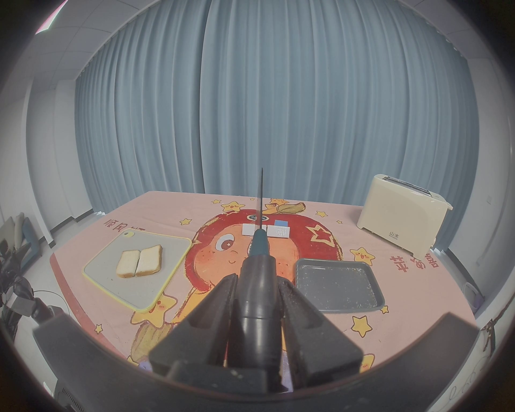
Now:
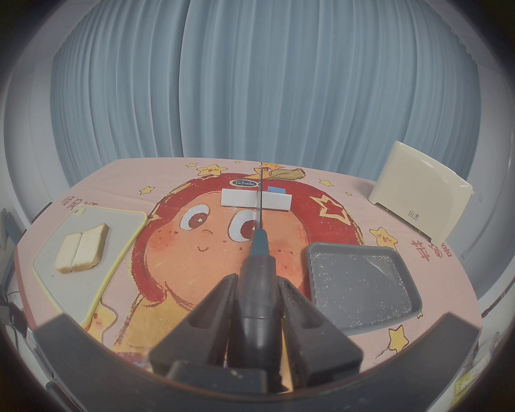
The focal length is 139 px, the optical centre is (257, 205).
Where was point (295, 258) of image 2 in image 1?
[289, 268]
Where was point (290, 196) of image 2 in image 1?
[289, 228]
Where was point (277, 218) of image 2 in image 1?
[279, 243]
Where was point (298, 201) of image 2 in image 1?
[296, 231]
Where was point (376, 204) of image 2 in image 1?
[363, 229]
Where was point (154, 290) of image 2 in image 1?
[203, 285]
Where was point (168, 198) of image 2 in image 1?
[204, 228]
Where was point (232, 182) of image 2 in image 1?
[248, 217]
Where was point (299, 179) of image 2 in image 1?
[299, 212]
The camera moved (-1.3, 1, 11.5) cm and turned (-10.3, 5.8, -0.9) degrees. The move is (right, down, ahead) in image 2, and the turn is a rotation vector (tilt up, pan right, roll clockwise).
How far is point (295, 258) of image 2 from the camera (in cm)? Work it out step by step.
Match in image 1: (289, 268)
Lens distortion: small
Corrected for the turn = (289, 268) rotated by (10.3, -5.8, 0.9) degrees = (272, 239)
Parallax in x = 272 - 295 = -23 px
Pixels from centre = 272 - 257 = 15 px
Depth = (focal length × move right - pixels from centre × move ahead) / parallax = (139 × (-1.3) - 15 × 11.5) / (-23) = (-180.7 - 172.5) / (-23) = -353.2 / (-23) = 15.4 cm
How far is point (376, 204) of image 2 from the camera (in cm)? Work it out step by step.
Match in image 1: (363, 229)
Lens distortion: too large to triangulate
Depth ≈ 28.2 cm
